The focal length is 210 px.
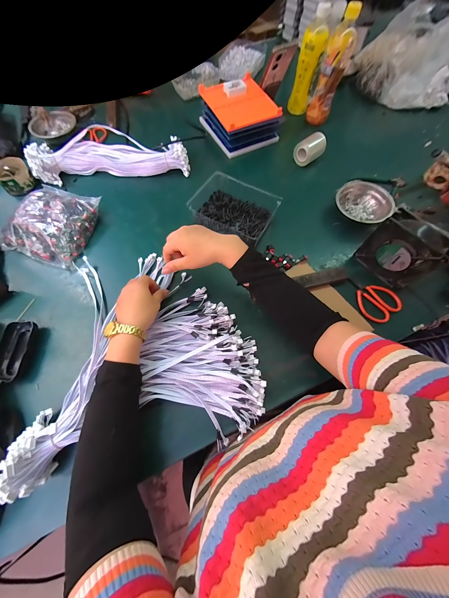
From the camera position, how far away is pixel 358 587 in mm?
122

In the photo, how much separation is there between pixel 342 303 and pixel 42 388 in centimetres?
60.6

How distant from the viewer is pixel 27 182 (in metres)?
0.553

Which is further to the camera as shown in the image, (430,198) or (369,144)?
(369,144)

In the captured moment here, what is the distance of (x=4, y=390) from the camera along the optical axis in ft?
1.152

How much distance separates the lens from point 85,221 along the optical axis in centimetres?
48.6

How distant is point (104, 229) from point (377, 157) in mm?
841

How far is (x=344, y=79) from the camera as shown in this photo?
2.660 feet

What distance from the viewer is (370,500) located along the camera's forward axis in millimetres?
160

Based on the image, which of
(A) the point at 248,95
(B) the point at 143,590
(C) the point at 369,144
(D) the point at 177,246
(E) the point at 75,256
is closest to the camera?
(B) the point at 143,590

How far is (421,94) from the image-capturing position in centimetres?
72.5

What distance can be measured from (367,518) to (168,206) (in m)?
0.644

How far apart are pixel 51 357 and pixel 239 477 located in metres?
0.401

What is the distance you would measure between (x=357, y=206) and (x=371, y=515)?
609 millimetres

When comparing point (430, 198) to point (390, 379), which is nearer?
point (390, 379)

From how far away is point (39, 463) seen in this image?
28.4 cm

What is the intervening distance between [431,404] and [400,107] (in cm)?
102.6

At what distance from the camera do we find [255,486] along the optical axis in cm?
20.4

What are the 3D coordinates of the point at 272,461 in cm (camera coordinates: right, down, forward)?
(5.4, 18.7, 23.3)

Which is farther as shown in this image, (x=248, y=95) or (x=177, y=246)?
(x=248, y=95)

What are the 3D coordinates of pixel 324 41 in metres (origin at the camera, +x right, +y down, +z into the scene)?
(0.263, -0.680, 0.591)

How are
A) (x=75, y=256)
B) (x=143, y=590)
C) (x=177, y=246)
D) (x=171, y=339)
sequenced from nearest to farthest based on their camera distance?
(x=143, y=590) → (x=177, y=246) → (x=171, y=339) → (x=75, y=256)

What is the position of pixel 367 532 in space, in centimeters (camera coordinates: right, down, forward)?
(10.7, 17.6, 15.1)
